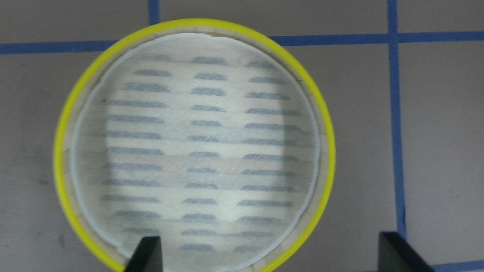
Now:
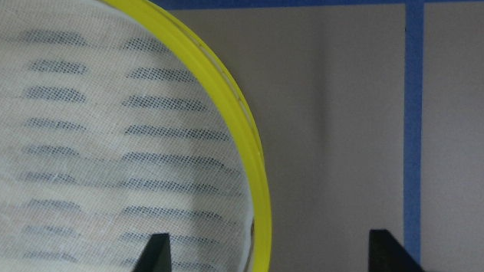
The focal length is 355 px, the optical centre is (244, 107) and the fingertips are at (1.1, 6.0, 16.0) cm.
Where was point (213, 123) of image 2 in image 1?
[295, 106]
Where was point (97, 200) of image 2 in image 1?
[230, 150]
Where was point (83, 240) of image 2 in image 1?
[221, 175]
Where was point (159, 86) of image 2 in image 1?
[267, 86]
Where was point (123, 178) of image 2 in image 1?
[246, 137]
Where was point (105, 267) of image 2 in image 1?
[233, 190]
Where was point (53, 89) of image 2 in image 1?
[209, 89]
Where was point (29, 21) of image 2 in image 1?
[198, 52]
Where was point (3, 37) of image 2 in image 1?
[183, 60]
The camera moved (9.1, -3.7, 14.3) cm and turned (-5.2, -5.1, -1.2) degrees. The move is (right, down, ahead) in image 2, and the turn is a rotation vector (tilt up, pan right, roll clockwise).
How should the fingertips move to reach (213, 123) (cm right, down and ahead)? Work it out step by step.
Same point in image 1: (295, 106)
Lens distortion: small
With the camera's turn undone = (295, 106) rotated by (5.2, 5.1, 1.2) degrees = (328, 75)
Shift in x = 328 - 213 = 115 px
Pixels from centre = 328 - 244 = 84 px
Depth = (focal length * move right - pixels from centre * move ahead) / shift = (355 * 9.1 - 84 * 14.3) / 115 = (3230.5 - 1201.2) / 115 = 2029.3 / 115 = 17.6 cm
Right of the camera = (x - centre x) * depth / focal length = (213 - 244) * 17.6 / 355 = -1.5 cm
Down from the camera = (y - centre y) * depth / focal length = (123 - 107) * 17.6 / 355 = 0.8 cm
Offset = (right, down, depth) - fingertips = (-1.5, 0.8, 17.6) - (1.1, 6.0, 16.0) = (-2.6, -5.2, 1.6) cm
Would the fingertips close on that exact spot? no
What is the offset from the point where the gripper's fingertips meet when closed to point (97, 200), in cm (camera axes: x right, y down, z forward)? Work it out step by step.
Same point in image 1: (230, 150)
Lens distortion: small
With the camera's turn undone = (230, 150) rotated by (5.2, 5.1, 1.2) degrees = (261, 118)
Shift in x = 261 - 97 = 164 px
Pixels from centre = 261 - 244 = 17 px
Depth = (focal length * move right - pixels from centre * move ahead) / shift = (355 * 9.1 - 17 * 14.3) / 164 = (3230.5 - 243.1) / 164 = 2987.4 / 164 = 18.2 cm
Right of the camera = (x - centre x) * depth / focal length = (97 - 244) * 18.2 / 355 = -7.5 cm
Down from the camera = (y - centre y) * depth / focal length = (200 - 107) * 18.2 / 355 = 4.8 cm
Offset = (right, down, depth) - fingertips = (-7.5, 4.8, 18.2) - (1.1, 6.0, 16.0) = (-8.6, -1.2, 2.2) cm
Would the fingertips close on that exact spot? no
